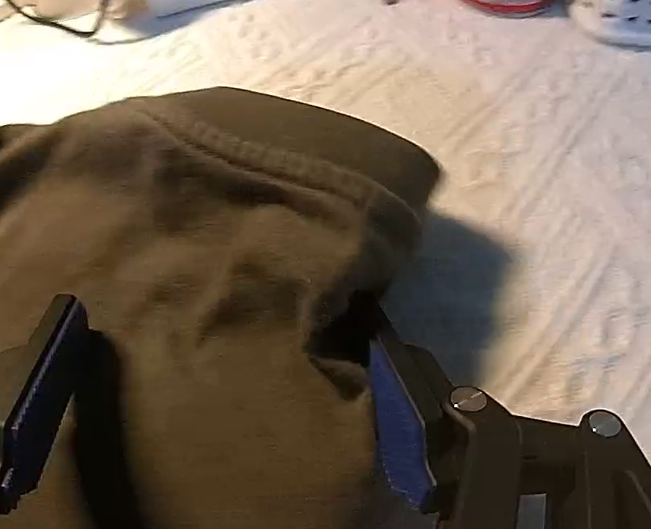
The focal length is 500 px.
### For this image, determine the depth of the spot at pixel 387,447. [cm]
around 9.5 centimetres

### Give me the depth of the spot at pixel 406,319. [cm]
around 13.1 centimetres

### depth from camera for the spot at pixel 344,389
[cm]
around 10.7 centimetres

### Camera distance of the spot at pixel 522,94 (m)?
around 0.166 metres

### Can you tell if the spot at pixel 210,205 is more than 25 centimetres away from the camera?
no

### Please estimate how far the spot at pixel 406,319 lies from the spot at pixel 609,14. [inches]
around 6.0 inches

